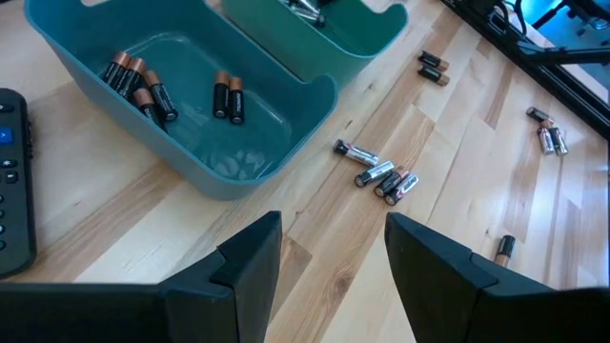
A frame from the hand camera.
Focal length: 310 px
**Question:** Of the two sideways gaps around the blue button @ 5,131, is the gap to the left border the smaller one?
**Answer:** Yes

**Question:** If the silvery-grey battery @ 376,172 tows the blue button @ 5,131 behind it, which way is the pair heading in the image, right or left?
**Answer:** Right

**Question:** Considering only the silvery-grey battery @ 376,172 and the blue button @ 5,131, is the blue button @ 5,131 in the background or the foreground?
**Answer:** The foreground

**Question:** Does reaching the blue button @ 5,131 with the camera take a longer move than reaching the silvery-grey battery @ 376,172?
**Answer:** No

